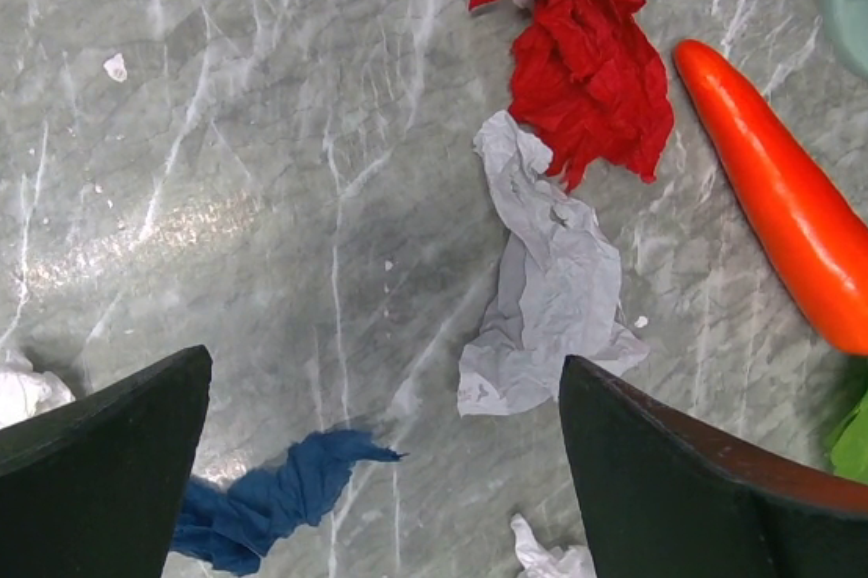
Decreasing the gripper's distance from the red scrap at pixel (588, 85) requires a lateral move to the right.
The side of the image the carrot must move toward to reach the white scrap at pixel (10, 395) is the left.
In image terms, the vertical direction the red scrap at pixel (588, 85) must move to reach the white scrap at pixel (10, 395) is down.
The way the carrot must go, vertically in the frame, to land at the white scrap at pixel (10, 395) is down.
